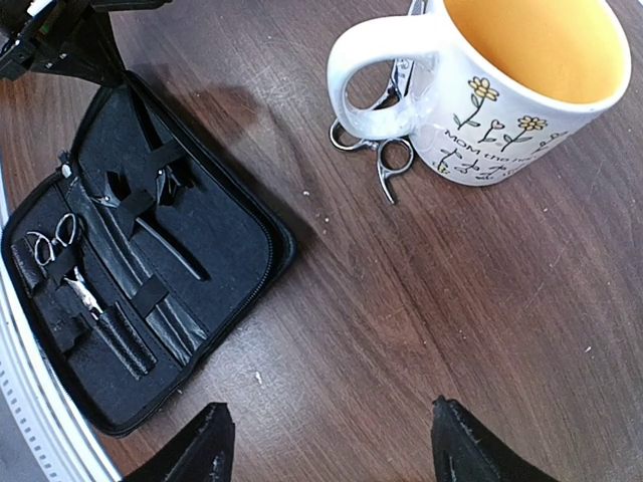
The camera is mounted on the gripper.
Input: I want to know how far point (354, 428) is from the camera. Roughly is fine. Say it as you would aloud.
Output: Twenty centimetres
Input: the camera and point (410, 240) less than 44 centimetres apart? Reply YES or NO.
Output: YES
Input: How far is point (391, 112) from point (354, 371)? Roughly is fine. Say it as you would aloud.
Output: Sixteen centimetres
